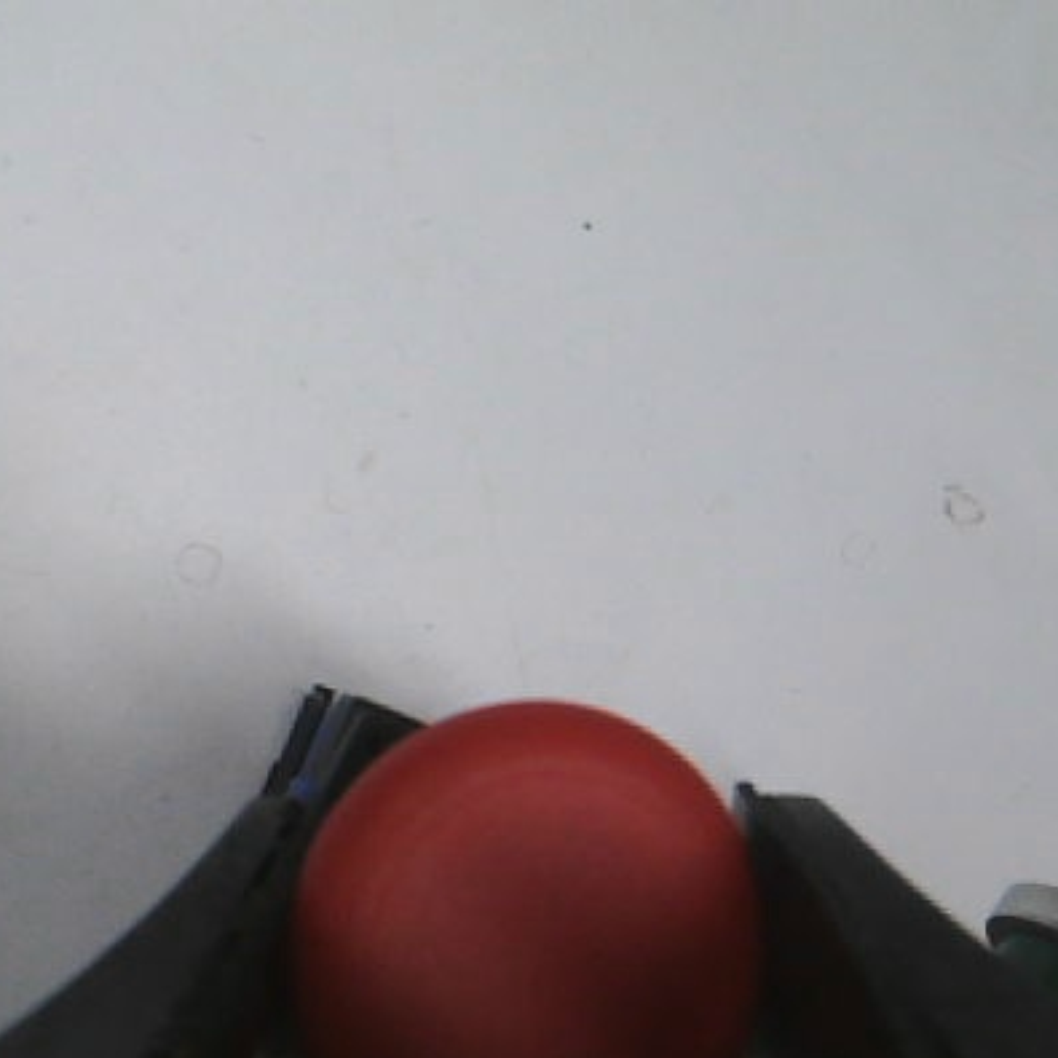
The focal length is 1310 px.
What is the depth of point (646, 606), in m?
0.196
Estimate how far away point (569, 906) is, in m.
0.104
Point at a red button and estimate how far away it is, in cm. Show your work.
Position in the image: (526, 938)
Edges: (293, 954), (759, 954)
Size in the image = 759 - 293 = 466 px
Real size ≈ 3.8 cm
Distance from the camera = focal length × real size / size in the image = 1310 × 3.8 / 466 = 10.7 cm
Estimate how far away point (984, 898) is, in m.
0.224
